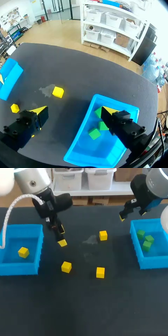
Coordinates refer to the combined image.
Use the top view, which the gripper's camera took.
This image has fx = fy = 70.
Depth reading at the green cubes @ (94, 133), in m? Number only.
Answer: 0.19
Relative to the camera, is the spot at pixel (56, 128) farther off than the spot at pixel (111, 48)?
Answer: no
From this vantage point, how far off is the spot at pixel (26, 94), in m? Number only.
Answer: 0.26
